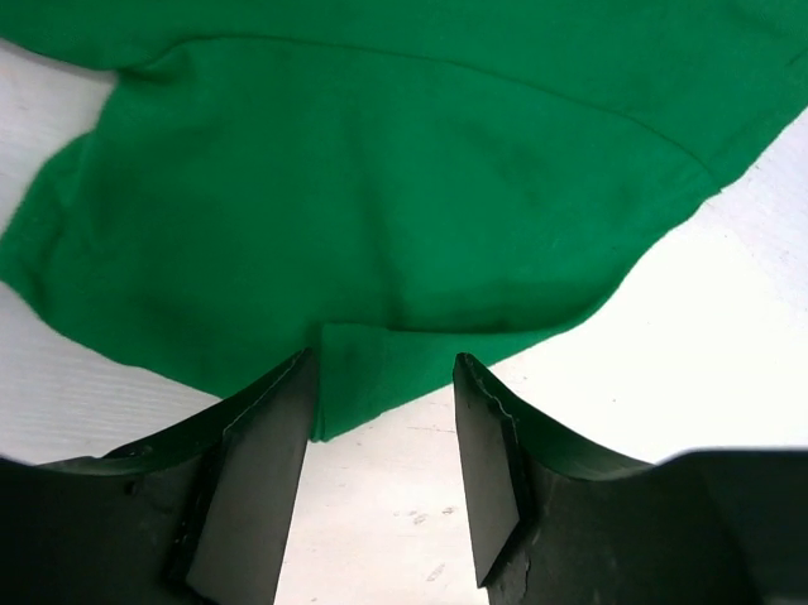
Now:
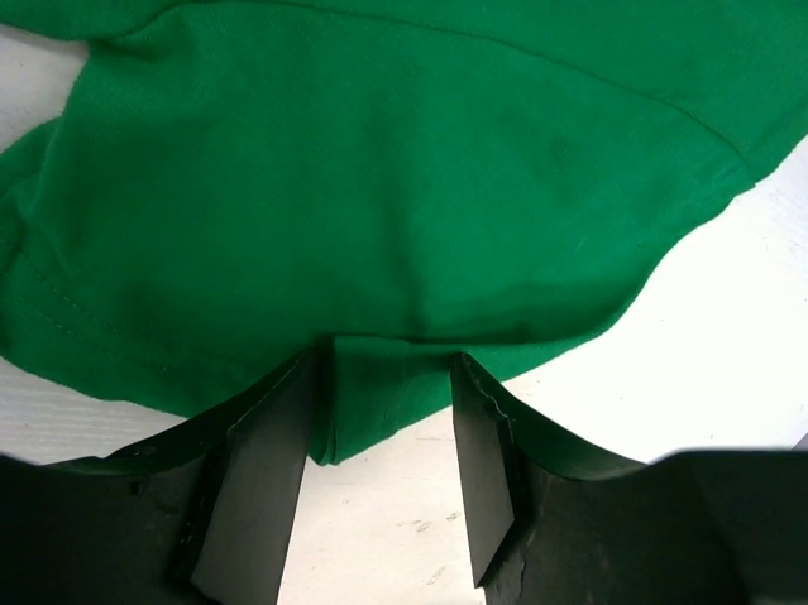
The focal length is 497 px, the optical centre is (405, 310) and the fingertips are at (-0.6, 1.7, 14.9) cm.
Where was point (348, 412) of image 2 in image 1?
[334, 392]
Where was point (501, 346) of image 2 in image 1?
[479, 335]
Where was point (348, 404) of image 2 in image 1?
[334, 384]
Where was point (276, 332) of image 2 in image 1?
[271, 316]
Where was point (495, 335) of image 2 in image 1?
[475, 326]
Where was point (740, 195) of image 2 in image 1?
[708, 199]
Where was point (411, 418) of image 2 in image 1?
[396, 401]
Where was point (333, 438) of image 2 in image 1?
[322, 416]
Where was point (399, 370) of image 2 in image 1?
[381, 354]
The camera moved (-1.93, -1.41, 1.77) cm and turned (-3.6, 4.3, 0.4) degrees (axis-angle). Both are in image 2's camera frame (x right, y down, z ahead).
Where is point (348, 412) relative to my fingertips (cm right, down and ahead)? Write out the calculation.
Match in image 1: (334, 392)
Lens distortion: small
Without the rotation = (334, 392) rotated by (3.6, -4.3, -0.4) degrees = (297, 362)
Disparity in x = 297 - 348 = -51 px
Pixels from centre = 297 - 405 = -108 px
Depth = (focal length × move right - pixels from centre × move ahead) / disparity = (497 × (-1.93) - (-108) × 1.77) / (-51) = (-959.21 - (-191.16)) / (-51) = -768.05 / (-51) = 15.1 cm
Right of the camera = (x - centre x) × depth / focal length = (348 - 405) × 15.1 / 497 = -1.7 cm
Down from the camera = (y - centre y) × depth / focal length = (412 - 310) × 15.1 / 497 = 3.1 cm
Offset = (right, down, depth) - fingertips = (-1.7, 3.1, 15.1) - (-0.6, 1.7, 14.9) = (-1.1, 1.4, 0.2) cm
Would closing now pinch that exact spot? maybe
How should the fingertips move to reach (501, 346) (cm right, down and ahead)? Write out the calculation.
Match in image 1: (479, 335)
Lens distortion: small
Without the rotation = (479, 335) rotated by (3.6, -4.3, -0.4) degrees = (441, 303)
Disparity in x = 441 - 501 = -60 px
Pixels from centre = 441 - 405 = 36 px
Depth = (focal length × move right - pixels from centre × move ahead) / disparity = (497 × (-1.93) - 36 × 1.77) / (-60) = (-959.21 - 63.72) / (-60) = -1022.93 / (-60) = 17.0 cm
Right of the camera = (x - centre x) × depth / focal length = (501 - 405) × 17.0 / 497 = 3.3 cm
Down from the camera = (y - centre y) × depth / focal length = (346 - 310) × 17.0 / 497 = 1.2 cm
Offset = (right, down, depth) - fingertips = (3.3, 1.2, 17.0) - (-0.6, 1.7, 14.9) = (3.9, -0.5, 2.1) cm
Would closing now pinch that exact spot? no
